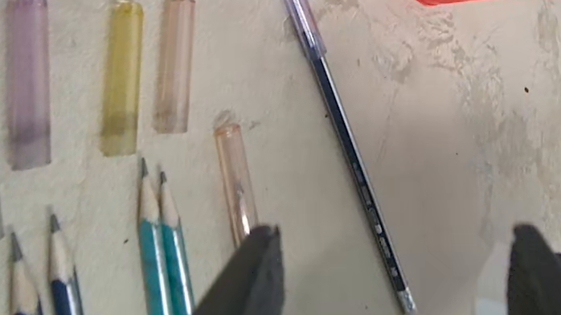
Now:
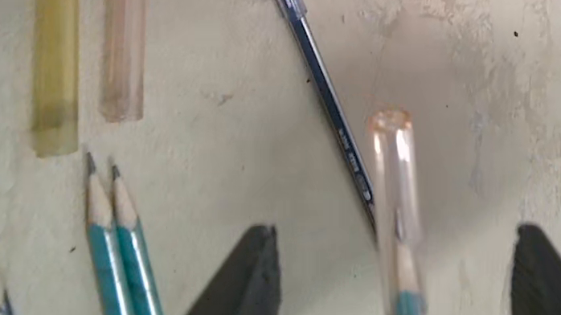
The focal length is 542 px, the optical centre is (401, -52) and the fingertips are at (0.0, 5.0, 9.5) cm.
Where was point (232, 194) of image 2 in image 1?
[257, 211]
